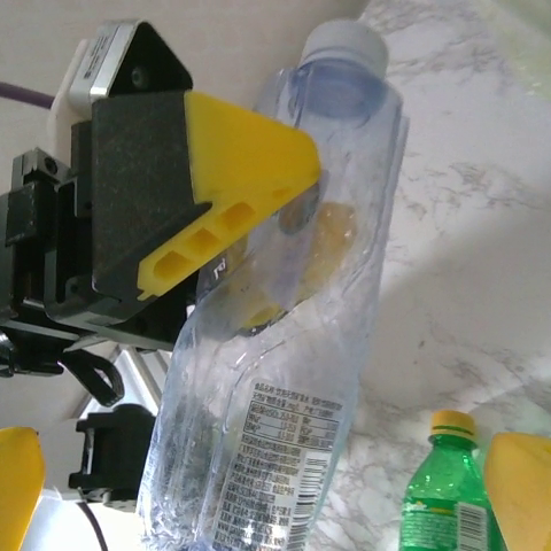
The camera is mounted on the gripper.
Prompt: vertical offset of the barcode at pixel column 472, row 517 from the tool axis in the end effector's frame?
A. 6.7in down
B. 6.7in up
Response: A

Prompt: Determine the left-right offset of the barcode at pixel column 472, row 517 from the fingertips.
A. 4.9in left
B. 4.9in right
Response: B

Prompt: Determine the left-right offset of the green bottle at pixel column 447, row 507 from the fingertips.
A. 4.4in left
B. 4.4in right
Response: B

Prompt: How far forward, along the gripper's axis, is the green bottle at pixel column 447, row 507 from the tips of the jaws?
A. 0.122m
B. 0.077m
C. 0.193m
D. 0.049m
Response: A

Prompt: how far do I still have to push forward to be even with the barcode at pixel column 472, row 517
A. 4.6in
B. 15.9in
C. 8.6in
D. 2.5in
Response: A

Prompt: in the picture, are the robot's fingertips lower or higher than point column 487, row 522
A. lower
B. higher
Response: B

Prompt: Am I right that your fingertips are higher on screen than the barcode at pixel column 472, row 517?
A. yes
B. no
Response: A

